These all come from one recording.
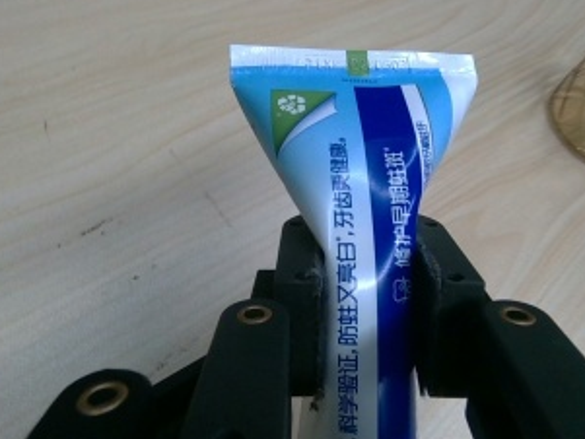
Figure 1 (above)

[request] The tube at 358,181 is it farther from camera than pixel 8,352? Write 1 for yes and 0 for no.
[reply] 0
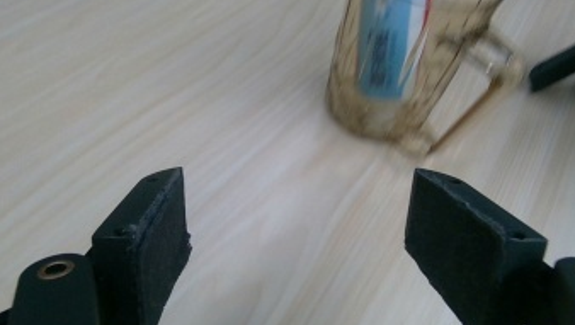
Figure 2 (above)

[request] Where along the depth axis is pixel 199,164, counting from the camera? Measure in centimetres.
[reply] 22.5 centimetres
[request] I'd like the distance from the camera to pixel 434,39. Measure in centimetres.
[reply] 19.8 centimetres
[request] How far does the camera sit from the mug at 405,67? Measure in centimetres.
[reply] 21.1 centimetres
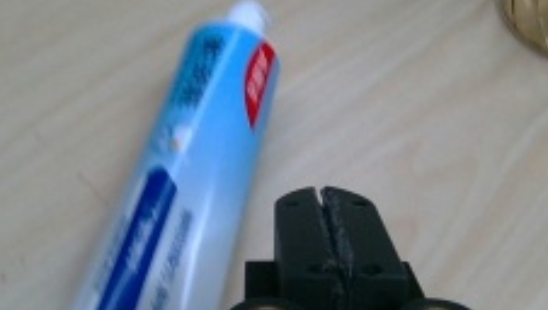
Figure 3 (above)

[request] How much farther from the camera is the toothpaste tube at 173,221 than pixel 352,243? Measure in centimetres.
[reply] 7.3 centimetres
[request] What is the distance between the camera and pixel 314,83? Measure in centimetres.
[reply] 23.3 centimetres
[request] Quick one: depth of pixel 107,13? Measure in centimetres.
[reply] 24.8 centimetres
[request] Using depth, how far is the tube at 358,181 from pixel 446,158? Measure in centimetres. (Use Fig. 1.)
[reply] 15.6 centimetres
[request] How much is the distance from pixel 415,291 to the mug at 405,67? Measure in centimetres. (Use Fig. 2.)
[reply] 12.1 centimetres
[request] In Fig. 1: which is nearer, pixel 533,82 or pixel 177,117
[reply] Pixel 177,117
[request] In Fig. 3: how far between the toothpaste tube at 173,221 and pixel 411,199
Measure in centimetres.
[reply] 9.5 centimetres
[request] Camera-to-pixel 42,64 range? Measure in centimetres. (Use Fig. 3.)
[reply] 22.7 centimetres
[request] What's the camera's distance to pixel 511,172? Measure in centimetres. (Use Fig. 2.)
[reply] 25.1 centimetres
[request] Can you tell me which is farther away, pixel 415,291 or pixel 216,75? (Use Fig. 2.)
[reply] Pixel 216,75
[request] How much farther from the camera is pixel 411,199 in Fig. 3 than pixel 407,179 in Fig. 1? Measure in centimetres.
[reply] 12.0 centimetres
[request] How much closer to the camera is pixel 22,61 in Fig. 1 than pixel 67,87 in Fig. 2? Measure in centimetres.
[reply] 5.4 centimetres
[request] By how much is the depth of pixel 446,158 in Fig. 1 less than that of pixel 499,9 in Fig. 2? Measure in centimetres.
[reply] 15.2 centimetres
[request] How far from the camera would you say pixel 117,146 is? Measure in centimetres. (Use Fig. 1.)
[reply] 18.7 centimetres
